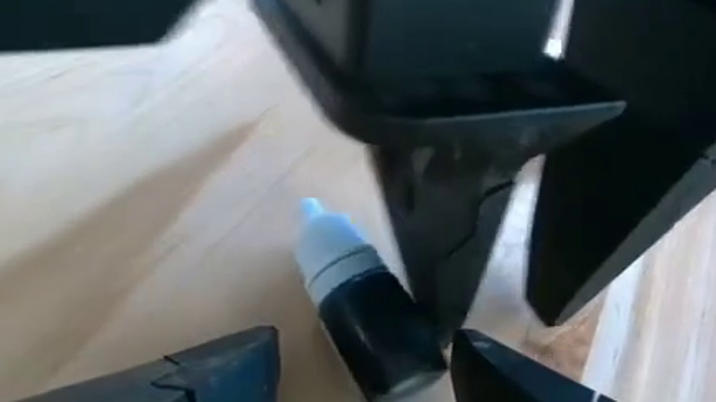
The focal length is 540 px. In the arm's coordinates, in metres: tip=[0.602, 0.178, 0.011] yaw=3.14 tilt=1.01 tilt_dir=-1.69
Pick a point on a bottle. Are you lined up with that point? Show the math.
Bottle: pixel (374, 322)
Where the gripper would land if it went straight down: (372, 347)
Error right in the picture ≈ -0.003 m
Error up in the picture ≈ 0.000 m
Picture right, in the arm's axes = (cos(yaw), sin(yaw)) = (cos(3.14), sin(3.14)) = (-1.000, 0.002)
Picture up, in the arm's axes = (-sin(yaw), cos(yaw)) = (-0.002, -1.000)
Move = error right × picture right + error up × picture up = -0.003 × (-1.000, 0.002) + 0.000 × (-0.002, -1.000) = (0.003, 0.000) m
New position = tip + move = (0.602, 0.178) + (0.003, 0.000) = (0.605, 0.178) m
Distance to move = √(0.003² + 0.000²) = 0.003 m
Lined up (within 0.02 m)? 0.003 < 0.02, so yes
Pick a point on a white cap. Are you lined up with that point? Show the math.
White cap: pixel (338, 256)
Where the gripper would land if it went straight down: (372, 347)
Error right in the picture ≈ -0.009 m
Error up in the picture ≈ 0.016 m
Picture right, in the arm's axes = (cos(yaw), sin(yaw)) = (cos(3.14), sin(3.14)) = (-1.000, 0.002)
Picture up, in the arm's axes = (-sin(yaw), cos(yaw)) = (-0.002, -1.000)
Move = error right × picture right + error up × picture up = -0.009 × (-1.000, 0.002) + 0.016 × (-0.002, -1.000) = (0.009, -0.016) m
New position = tip + move = (0.602, 0.178) + (0.009, -0.016) = (0.611, 0.162) m
Distance to move = √(0.009² + (-0.016)²) = 0.018 m
Lined up (within 0.02 m)? 0.018 < 0.02, so yes
